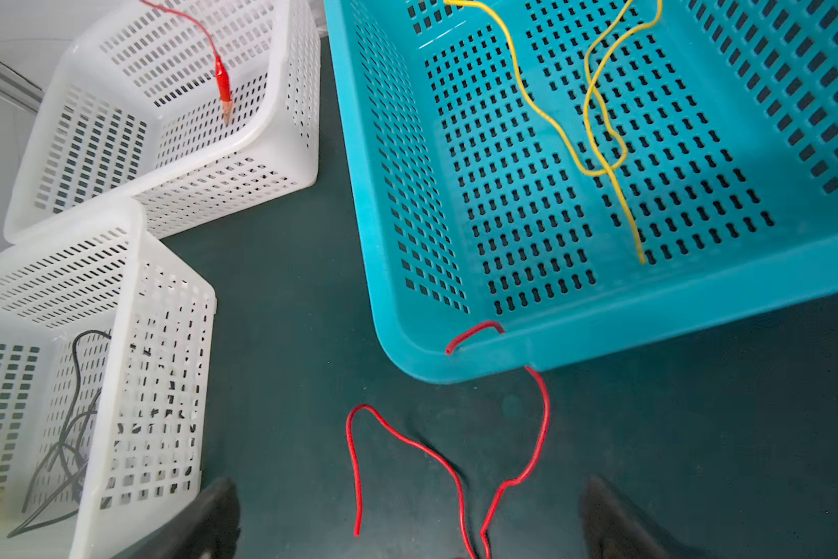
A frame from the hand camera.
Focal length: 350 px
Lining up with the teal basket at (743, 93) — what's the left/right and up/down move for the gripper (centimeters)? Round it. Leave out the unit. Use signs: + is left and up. (-21, +10)
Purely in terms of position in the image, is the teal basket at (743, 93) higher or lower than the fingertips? higher
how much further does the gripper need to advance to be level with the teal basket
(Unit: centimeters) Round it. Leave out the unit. 18
